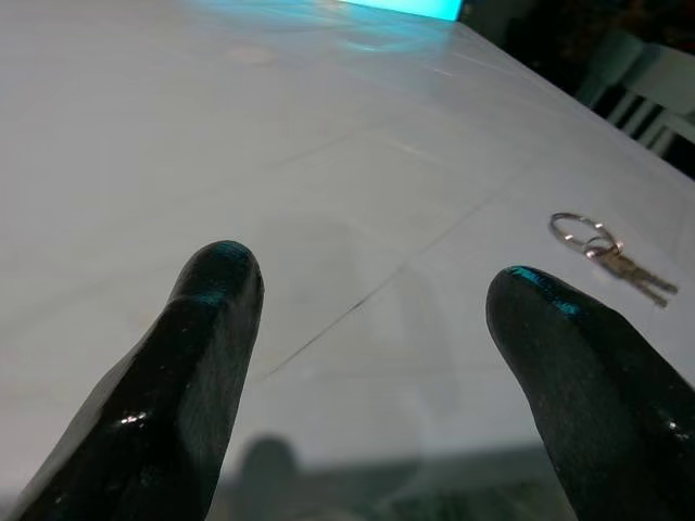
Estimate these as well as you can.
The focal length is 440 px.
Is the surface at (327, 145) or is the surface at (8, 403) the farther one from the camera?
The surface at (327, 145).
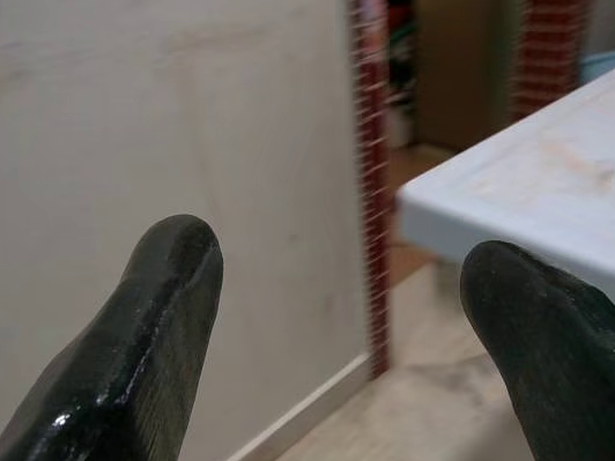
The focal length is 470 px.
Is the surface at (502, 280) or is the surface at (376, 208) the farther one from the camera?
The surface at (376, 208).
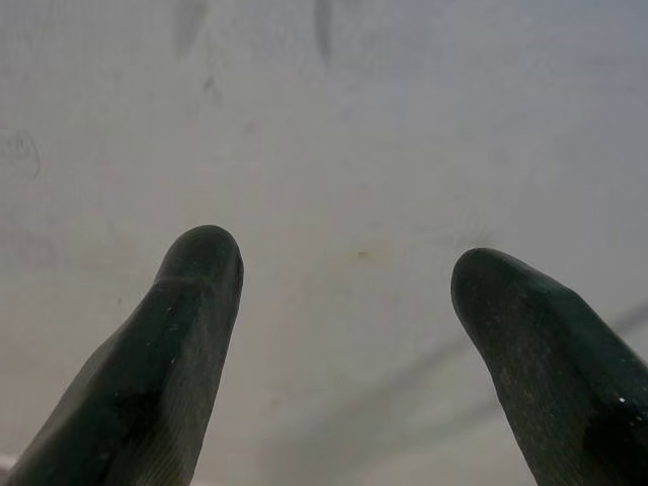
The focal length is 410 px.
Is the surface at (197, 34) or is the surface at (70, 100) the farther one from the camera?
The surface at (70, 100).
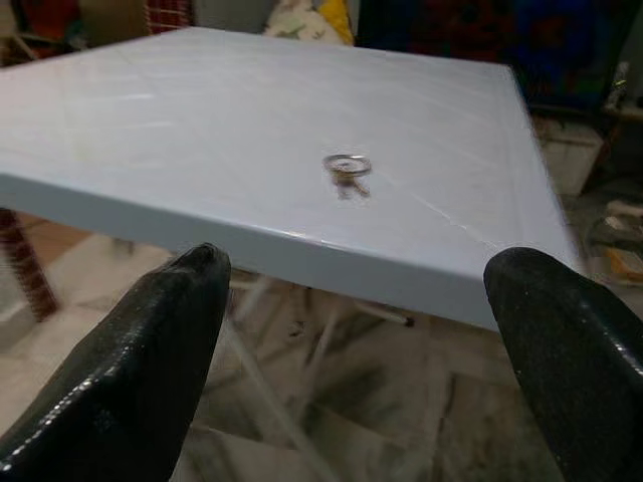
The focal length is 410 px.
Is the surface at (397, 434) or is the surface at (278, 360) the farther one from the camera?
The surface at (278, 360).
